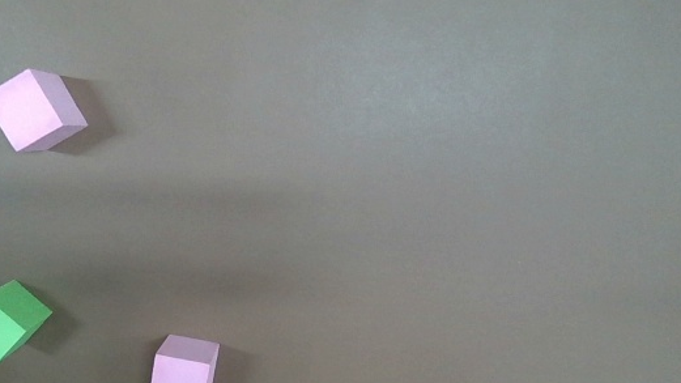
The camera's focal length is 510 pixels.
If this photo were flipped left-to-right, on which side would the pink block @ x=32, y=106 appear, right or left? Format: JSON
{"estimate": "right"}
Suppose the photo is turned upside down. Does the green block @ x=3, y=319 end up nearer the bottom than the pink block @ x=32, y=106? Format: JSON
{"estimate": "no"}
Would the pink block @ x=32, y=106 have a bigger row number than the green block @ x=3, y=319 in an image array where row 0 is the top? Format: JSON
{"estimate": "no"}
